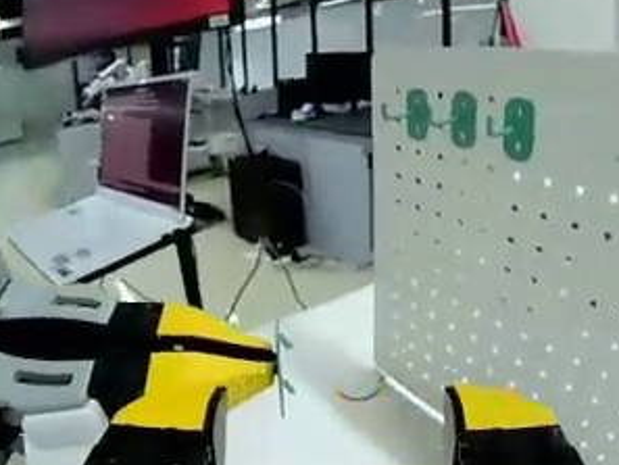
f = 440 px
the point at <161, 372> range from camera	0.15 metres
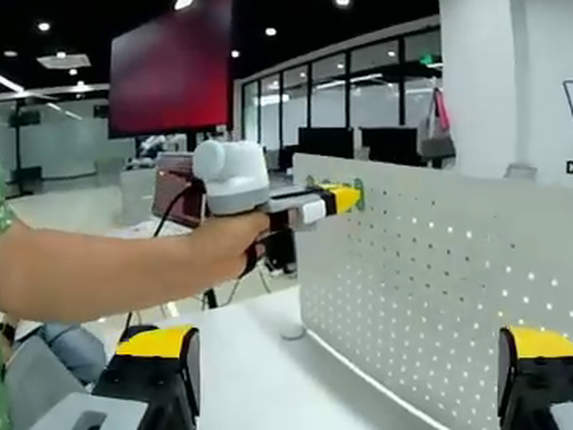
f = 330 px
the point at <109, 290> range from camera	0.28 metres
